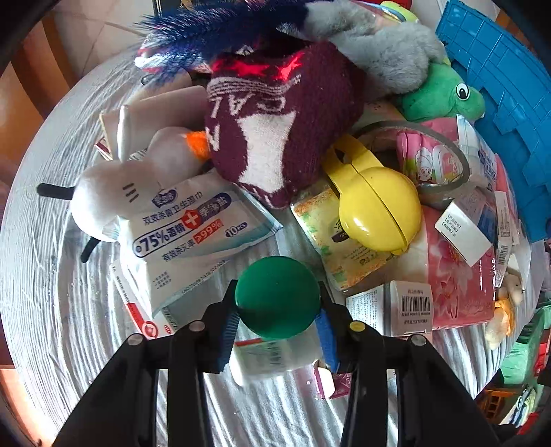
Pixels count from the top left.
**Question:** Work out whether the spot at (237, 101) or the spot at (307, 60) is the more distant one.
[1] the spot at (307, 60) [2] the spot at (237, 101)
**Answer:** 2

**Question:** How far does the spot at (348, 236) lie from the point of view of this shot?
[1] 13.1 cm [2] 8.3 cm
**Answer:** 1

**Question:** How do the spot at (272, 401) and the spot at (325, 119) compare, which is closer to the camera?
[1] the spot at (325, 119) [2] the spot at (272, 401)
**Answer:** 1

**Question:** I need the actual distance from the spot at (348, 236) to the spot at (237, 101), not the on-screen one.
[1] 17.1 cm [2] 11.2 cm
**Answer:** 2

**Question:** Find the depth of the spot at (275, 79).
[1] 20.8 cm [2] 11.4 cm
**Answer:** 2

